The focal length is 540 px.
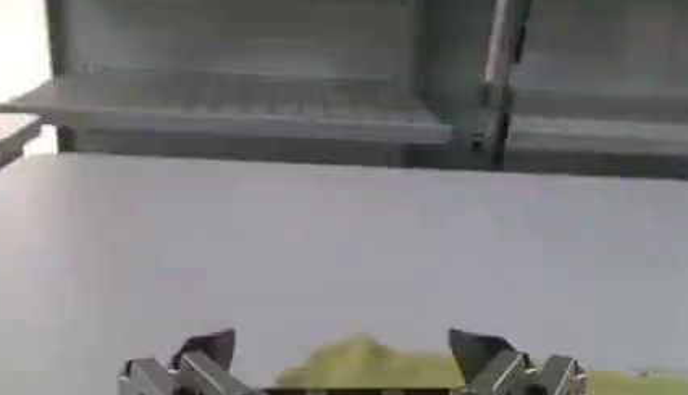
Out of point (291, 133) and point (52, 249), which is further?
point (291, 133)

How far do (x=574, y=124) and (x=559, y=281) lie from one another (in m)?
0.866

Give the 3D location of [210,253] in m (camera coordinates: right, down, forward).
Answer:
(-0.099, 0.042, 0.388)

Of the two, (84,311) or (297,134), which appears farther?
(297,134)

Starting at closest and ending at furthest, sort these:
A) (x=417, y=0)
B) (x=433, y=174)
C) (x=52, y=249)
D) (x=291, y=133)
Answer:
(x=52, y=249) < (x=433, y=174) < (x=291, y=133) < (x=417, y=0)

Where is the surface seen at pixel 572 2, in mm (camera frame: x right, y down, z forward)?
(572, -491, 1383)

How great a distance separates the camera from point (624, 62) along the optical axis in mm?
1448

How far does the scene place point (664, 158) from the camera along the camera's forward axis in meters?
1.513

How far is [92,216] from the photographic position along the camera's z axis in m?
0.427

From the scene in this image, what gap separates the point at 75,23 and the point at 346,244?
118.8cm

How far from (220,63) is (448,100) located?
599 mm

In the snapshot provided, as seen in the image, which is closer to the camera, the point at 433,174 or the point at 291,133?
the point at 433,174

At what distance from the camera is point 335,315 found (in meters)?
0.330

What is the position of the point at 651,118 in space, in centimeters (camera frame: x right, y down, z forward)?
(70.9, -18.3, 127.5)

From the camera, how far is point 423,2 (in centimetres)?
133.6

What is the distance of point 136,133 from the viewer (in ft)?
4.412

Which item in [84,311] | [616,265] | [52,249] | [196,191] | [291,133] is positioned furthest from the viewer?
[291,133]

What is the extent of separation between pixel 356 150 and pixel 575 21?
2.120 ft

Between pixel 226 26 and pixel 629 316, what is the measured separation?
3.912 feet

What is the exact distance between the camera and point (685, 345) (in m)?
0.334

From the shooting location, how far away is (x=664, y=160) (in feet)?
4.982

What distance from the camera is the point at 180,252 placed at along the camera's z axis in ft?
1.266

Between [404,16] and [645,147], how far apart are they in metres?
0.627
